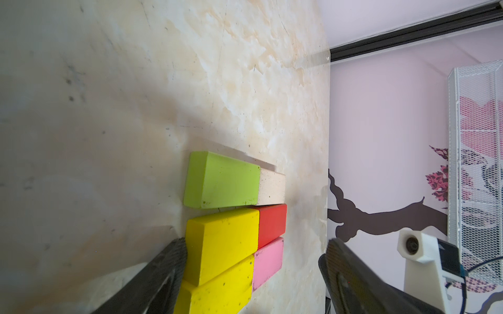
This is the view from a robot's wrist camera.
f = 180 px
fingertips to the green block at x=222, y=181 along approach axis ... 21 mm
approach-axis distance from the gripper tips to the pink block at x=268, y=263 ... 34 mm
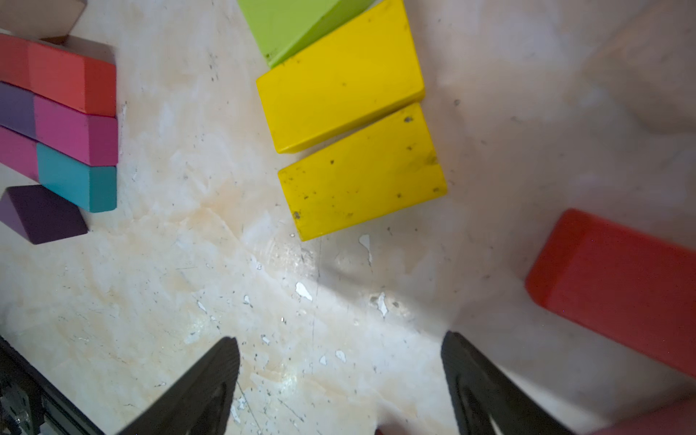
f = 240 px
fingertips to the green block at x=85, y=185 along approach axis ... 82 mm
approach-axis distance from the gripper tips to the brown block at x=56, y=23 ... 118 mm
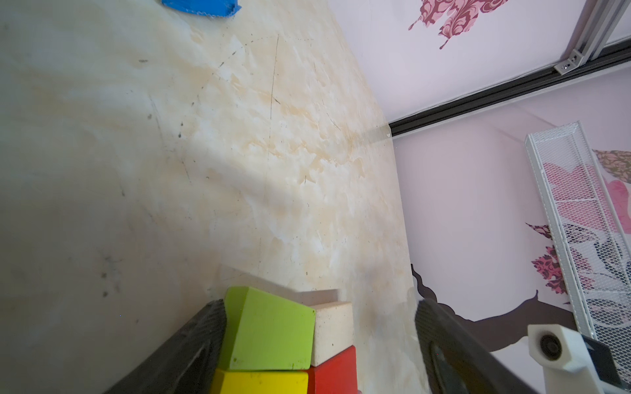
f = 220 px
fingertips to the red block at x=334, y=375 along approach axis ... 14 mm
